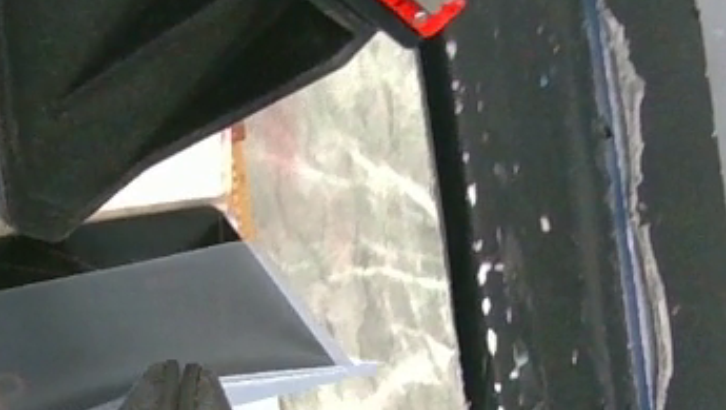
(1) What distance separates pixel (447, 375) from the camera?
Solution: Estimated at 253 mm.
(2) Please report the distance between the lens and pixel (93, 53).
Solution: The depth is 144 mm.
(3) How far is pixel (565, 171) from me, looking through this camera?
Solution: Looks like 289 mm.
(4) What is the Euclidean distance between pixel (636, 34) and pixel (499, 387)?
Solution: It's about 125 mm.
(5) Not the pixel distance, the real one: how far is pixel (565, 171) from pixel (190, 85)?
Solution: Roughly 159 mm.
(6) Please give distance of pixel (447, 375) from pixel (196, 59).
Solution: Straight line: 133 mm.
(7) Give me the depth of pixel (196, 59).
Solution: 153 mm.
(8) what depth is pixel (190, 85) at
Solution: 158 mm, roughly.
